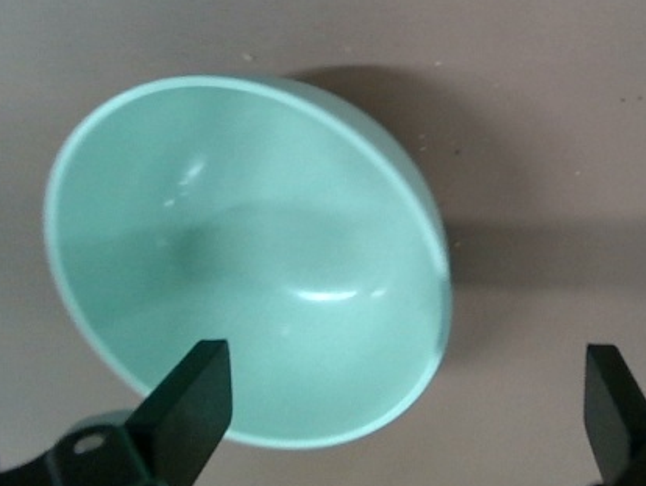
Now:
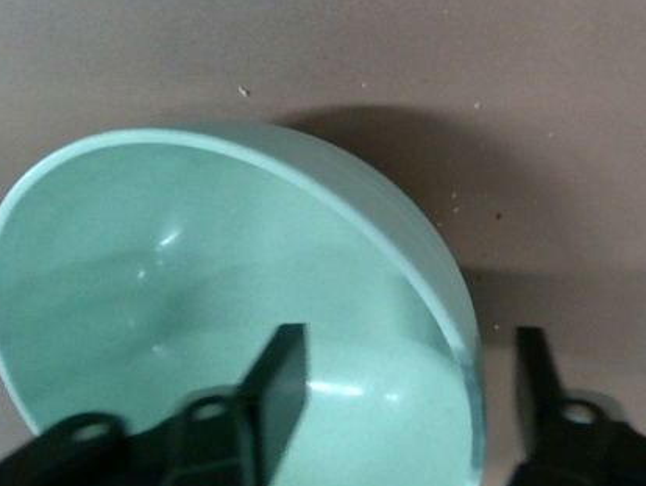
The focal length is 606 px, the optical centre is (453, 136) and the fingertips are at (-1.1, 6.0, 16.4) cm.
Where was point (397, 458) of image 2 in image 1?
[381, 346]
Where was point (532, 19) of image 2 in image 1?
out of view
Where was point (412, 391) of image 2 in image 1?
[393, 294]
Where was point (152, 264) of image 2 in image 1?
[180, 194]
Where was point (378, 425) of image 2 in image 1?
[364, 327]
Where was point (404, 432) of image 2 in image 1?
[385, 330]
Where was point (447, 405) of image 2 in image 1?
[419, 303]
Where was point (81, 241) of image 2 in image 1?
[124, 181]
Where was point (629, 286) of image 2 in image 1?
[559, 205]
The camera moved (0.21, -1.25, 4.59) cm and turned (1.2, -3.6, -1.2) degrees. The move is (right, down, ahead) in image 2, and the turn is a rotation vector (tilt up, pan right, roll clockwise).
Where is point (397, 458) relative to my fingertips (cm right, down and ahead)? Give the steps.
Match in image 1: (381, 346)
Lens distortion: small
Corrected for the turn = (381, 346) rotated by (-1.2, 3.6, 1.2) degrees = (414, 358)
Shift in y = 358 − 458 = -100 px
Pixels from centre = 358 − 136 = 222 px
Depth = (focal length × move down − pixels from centre × move ahead) ÷ shift = (606 × (-1.25) − 222 × 4.59) ÷ (-100) = (-757.5 − 1018.98) ÷ (-100) = -1776.48 ÷ (-100) = 17.8 cm
Right of the camera = (x − centre x) × depth ÷ focal length = (397 − 453) × 17.8 ÷ 606 = -1.6 cm
Down from the camera = (y − centre y) × depth ÷ focal length = (458 − 136) × 17.8 ÷ 606 = 9.5 cm
Offset = (right, down, depth) − fingertips = (-1.6, 9.5, 17.8) − (-1.1, 6.0, 16.4) = (-0.5, 3.5, 1.4) cm
Between the fingers? no
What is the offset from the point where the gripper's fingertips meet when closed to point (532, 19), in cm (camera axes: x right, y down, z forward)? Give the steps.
Match in image 1: out of view, so can't triangulate
Estimated depth ≈ 15.3 cm
Right of the camera = (x − centre x) × depth ÷ focal length = (532 − 453) × 15.3 ÷ 606 = 2.0 cm
Down from the camera = (y − centre y) × depth ÷ focal length = (19 − 136) × 15.3 ÷ 606 = -3.0 cm
Offset = (right, down, depth) − fingertips = (2.0, -3.0, 15.3) − (-1.1, 6.0, 16.4) = (3.1, -9.0, -1.1) cm
Between the fingers? no
